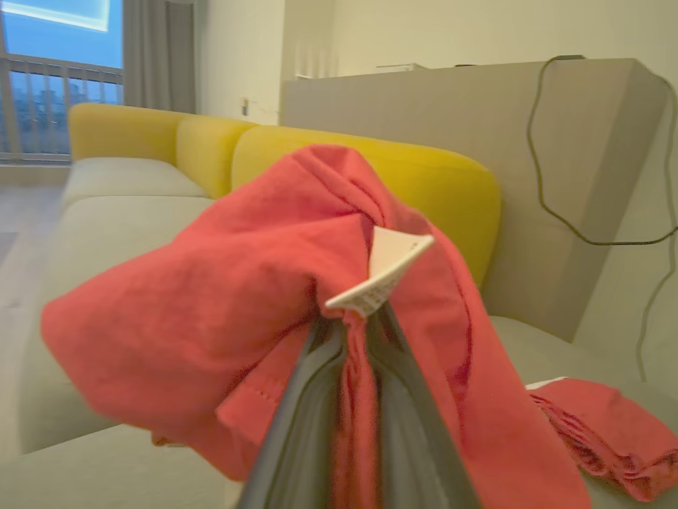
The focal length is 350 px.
**Question:** Range to pixel <52, 25>?
(1) 12.22 metres
(2) 25.54 metres
(3) 2.80 metres
(4) 5.85 metres
**Answer:** (3)

**Question:** how far away is pixel <101, 70> from the camera in this shot
(1) 5.93 metres
(2) 3.02 metres
**Answer:** (2)

**Question:** Range to pixel <31, 142>?
(1) 1.41 metres
(2) 2.95 metres
(3) 6.14 metres
(4) 12.80 metres
**Answer:** (2)

**Question:** Compute the depth of pixel <131, 85> in camera coordinates.
(1) 3.01 metres
(2) 1.75 metres
**Answer:** (1)

**Question:** i need the depth for pixel <393, 29>
(1) 2.30 metres
(2) 1.45 metres
**Answer:** (2)

**Question:** What depth would a depth sensor at the camera report for pixel <254, 114>?
(1) 0.52 metres
(2) 1.04 metres
(3) 0.26 metres
(4) 2.07 metres
**Answer:** (4)

**Question:** dist pixel <52, 25> to pixel <101, 70>?
(1) 3.63 metres
(2) 1.79 metres
(3) 0.88 metres
(4) 0.44 metres
**Answer:** (4)

